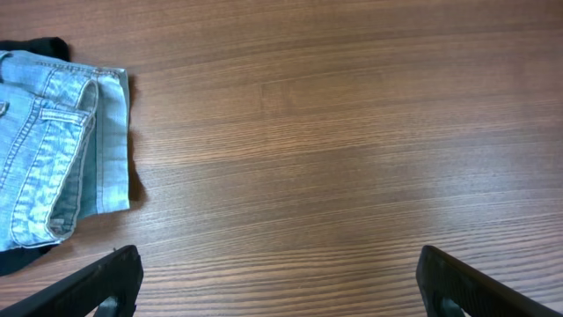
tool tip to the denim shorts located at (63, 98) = 0.352 meters
